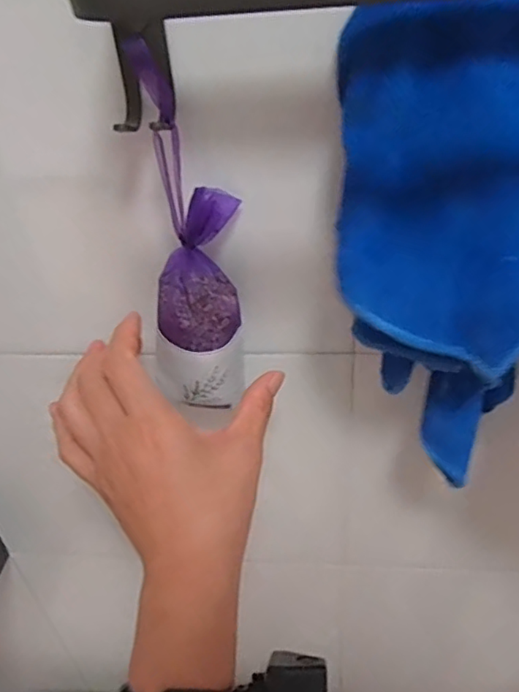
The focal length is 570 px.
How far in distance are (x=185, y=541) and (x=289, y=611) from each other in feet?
2.92

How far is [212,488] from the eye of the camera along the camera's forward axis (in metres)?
0.29

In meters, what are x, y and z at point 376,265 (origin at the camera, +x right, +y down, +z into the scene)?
(0.056, -0.038, 0.273)

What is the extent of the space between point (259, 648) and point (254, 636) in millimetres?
21

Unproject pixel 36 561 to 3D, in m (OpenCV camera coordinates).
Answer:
(-0.233, 0.226, 0.593)

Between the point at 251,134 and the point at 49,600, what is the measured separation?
0.57 metres

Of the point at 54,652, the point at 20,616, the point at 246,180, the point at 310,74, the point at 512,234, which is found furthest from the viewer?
the point at 54,652

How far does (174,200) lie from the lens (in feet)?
0.97

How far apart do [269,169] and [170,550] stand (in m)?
0.20

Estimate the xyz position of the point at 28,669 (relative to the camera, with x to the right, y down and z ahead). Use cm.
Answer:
(-31.0, 43.4, 75.9)

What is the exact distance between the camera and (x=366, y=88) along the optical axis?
0.813 feet

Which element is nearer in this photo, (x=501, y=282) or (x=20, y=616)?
(x=501, y=282)

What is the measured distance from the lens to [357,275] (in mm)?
276

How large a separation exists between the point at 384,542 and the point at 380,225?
1.067ft

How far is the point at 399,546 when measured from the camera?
493mm

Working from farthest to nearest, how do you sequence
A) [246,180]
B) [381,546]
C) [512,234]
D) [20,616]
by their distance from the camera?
[20,616], [381,546], [246,180], [512,234]

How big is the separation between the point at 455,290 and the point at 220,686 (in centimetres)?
21.3

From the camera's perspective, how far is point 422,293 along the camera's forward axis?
271 millimetres

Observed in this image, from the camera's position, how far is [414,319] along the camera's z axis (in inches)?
10.90

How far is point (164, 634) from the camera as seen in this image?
265 mm

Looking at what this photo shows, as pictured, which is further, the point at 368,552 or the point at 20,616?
the point at 20,616

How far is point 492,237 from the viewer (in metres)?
0.25

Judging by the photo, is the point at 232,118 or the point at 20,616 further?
the point at 20,616
